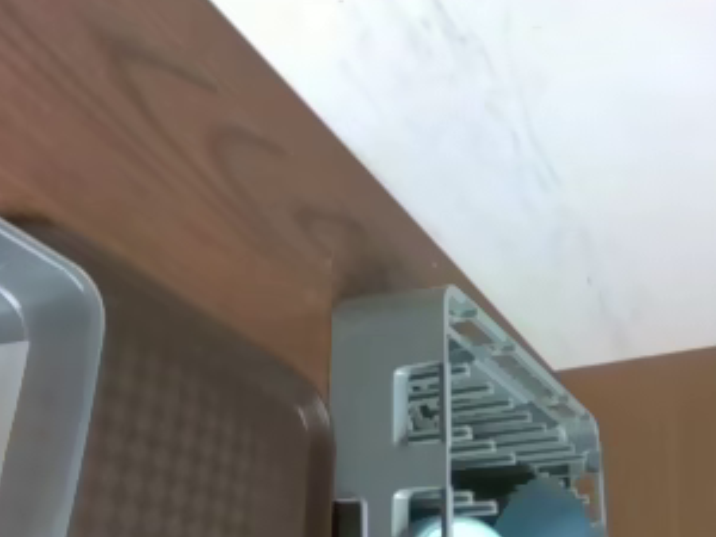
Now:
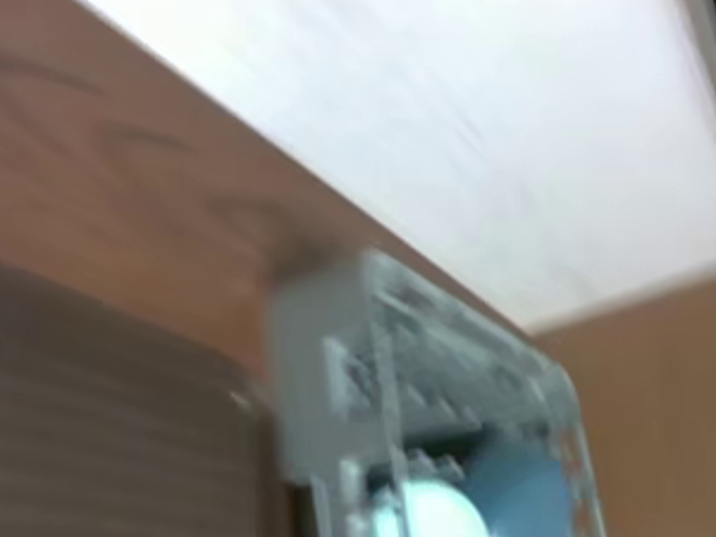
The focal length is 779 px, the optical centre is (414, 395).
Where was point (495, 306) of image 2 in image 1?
[528, 342]
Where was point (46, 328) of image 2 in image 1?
[142, 324]
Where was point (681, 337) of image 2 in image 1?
[706, 400]
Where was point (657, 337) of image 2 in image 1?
[682, 397]
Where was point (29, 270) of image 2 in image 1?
[133, 264]
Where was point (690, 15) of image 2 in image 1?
out of view
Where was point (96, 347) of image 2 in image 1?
[183, 347]
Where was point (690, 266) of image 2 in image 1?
out of view
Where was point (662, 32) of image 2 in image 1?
out of view
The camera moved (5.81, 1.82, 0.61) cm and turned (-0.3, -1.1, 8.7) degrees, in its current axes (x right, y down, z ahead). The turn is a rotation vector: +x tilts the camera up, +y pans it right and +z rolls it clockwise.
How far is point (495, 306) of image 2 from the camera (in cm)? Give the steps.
Same point in image 1: (528, 342)
Lens distortion: small
Corrected for the turn = (528, 342) rotated by (0.3, 1.1, -8.7) degrees = (534, 320)
Parallax in x = 534 - 495 = 39 px
Pixels from centre = 534 - 414 = 120 px
Depth = (focal length * move right - pixels from centre * move ahead) / parallax = (779 * 5.81 - 120 * 0.61) / 39 = (4525.99 - 73.2) / 39 = 4452.79 / 39 = 114.2 cm
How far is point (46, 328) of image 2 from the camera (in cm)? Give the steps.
Same point in image 1: (142, 324)
Lens distortion: small
Corrected for the turn = (142, 324) rotated by (0.3, 1.1, -8.7) degrees = (151, 361)
Parallax in x = 151 - 46 = 105 px
Pixels from centre = 151 - 414 = -263 px
Depth = (focal length * move right - pixels from centre * move ahead) / parallax = (779 * 5.81 - (-263) * 0.61) / 105 = (4525.99 - (-160.43)) / 105 = 4686.42 / 105 = 44.6 cm
